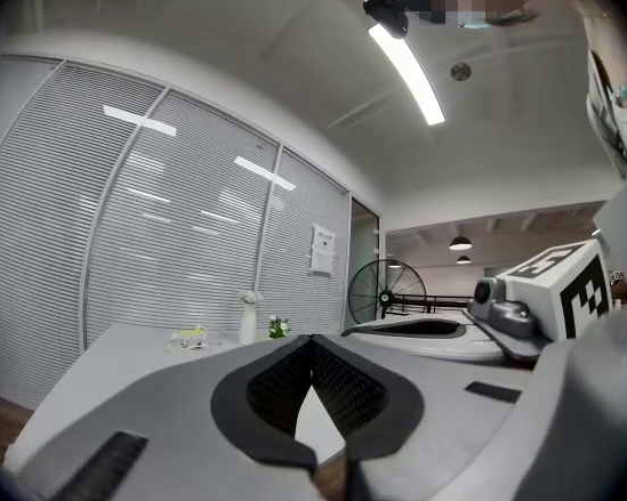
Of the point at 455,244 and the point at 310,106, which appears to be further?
the point at 455,244

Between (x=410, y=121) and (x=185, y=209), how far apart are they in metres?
3.179

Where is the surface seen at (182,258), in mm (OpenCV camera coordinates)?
(-842, 55, 947)

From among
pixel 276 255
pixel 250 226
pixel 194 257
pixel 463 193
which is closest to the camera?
pixel 194 257

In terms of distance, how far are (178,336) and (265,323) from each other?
2.244ft

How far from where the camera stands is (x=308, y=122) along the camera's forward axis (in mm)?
1859

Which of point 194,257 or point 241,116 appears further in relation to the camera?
point 241,116

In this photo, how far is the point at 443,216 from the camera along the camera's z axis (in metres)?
2.290

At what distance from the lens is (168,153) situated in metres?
0.876

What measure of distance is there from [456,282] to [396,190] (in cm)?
275.8

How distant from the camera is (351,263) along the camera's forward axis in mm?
2429

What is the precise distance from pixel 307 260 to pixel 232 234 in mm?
762

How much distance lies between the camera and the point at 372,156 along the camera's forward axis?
9.596 feet

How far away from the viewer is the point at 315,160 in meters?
1.872

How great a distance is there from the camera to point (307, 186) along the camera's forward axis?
1.759 m

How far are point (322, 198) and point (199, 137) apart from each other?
1345 millimetres

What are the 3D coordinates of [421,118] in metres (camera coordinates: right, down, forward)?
(1.686, -2.044, 1.993)

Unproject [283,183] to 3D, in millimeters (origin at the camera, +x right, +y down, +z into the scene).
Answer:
(-281, -639, 1548)

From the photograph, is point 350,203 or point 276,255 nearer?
point 276,255

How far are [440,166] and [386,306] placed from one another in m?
2.567

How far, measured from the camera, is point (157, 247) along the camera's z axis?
840mm

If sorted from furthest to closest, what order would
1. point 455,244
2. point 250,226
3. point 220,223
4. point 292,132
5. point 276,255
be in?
point 455,244, point 292,132, point 276,255, point 250,226, point 220,223

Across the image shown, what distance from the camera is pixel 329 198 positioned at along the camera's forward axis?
199.5 centimetres
